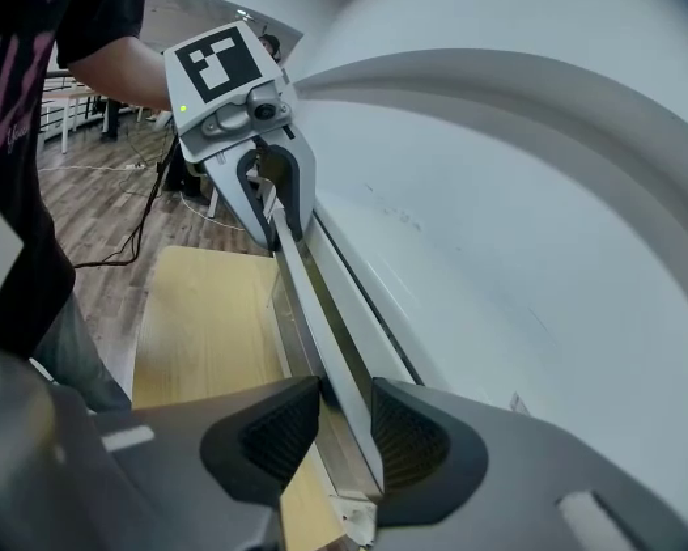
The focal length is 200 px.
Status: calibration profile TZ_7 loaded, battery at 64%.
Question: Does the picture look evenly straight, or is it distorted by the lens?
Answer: Distorted, with wide-angle curving

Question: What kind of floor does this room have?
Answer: The room has a wood-look plank floor in grayish brown tones.

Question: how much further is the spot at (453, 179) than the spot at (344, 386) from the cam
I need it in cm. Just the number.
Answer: 38.3

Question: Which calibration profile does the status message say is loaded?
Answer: The loaded calibration profile is TZ_7.

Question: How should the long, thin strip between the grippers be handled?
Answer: Keep both ends gripped and steady

